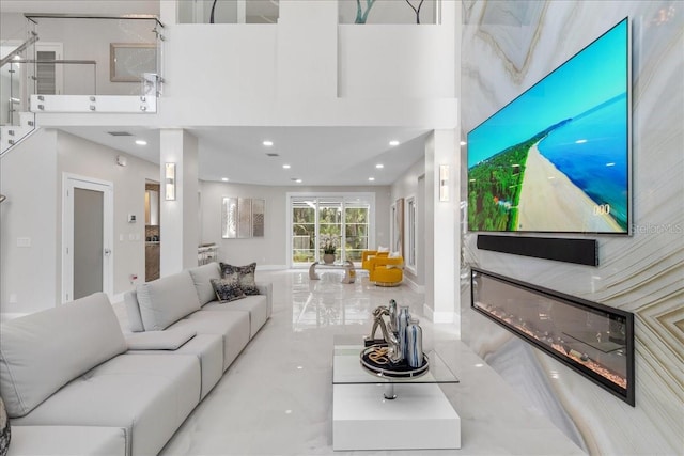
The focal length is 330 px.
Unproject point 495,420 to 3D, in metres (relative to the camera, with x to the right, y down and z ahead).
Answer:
(1.05, 1.31, 2.25)

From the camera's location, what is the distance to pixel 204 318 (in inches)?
126

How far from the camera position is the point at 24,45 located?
4484 mm

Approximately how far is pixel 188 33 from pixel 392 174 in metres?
5.01

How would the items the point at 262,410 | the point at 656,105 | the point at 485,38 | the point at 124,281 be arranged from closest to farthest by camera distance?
the point at 656,105 → the point at 262,410 → the point at 485,38 → the point at 124,281

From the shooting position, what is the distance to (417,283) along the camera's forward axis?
6.82 m

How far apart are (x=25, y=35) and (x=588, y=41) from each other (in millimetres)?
6609

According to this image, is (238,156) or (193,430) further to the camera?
(238,156)

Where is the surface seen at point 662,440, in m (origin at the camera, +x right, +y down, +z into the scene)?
(1.44, 0.95, 1.48)

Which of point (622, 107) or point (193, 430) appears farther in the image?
point (193, 430)

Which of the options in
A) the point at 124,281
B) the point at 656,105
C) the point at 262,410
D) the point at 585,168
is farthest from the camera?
the point at 124,281

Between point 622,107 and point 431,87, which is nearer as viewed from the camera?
point 622,107

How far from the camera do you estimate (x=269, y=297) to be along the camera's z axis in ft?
15.2

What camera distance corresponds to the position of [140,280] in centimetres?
614

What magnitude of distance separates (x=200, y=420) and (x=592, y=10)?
3.51m

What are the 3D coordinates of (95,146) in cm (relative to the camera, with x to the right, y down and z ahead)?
(-388, -128, 520)

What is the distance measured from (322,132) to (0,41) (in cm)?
525

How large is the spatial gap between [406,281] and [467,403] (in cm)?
528

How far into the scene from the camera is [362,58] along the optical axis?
14.6ft

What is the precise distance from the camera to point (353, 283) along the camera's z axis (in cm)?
777

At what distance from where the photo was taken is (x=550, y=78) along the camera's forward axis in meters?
2.19

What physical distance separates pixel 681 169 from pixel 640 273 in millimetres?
503

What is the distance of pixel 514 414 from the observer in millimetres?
2320
